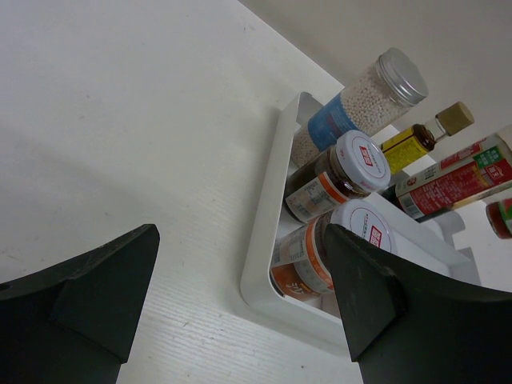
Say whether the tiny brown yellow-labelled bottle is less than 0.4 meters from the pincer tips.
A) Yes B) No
A
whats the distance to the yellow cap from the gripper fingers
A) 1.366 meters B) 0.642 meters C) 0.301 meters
C
